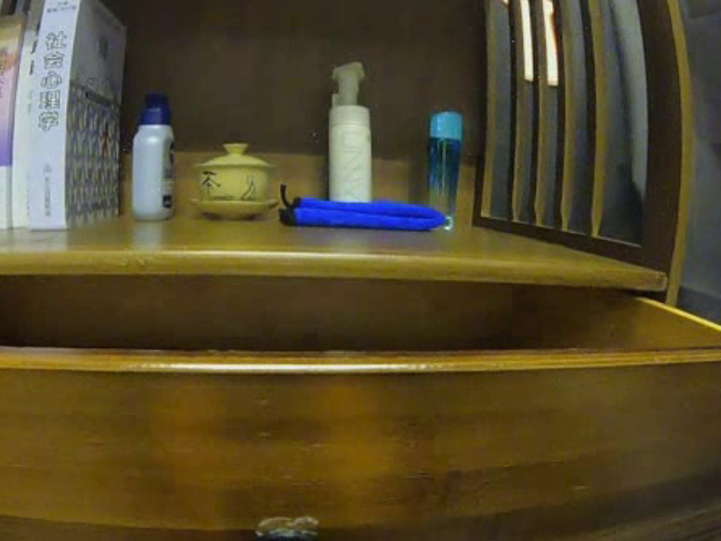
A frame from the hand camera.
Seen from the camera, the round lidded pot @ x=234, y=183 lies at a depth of 47.3 cm.
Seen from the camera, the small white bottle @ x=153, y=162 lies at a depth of 44.7 cm.
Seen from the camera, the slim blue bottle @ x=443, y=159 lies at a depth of 54.1 cm.
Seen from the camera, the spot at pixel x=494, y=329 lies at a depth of 43.9 cm.
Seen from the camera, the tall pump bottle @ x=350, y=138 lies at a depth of 52.4 cm.
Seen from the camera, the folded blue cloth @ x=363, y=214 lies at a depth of 46.0 cm.
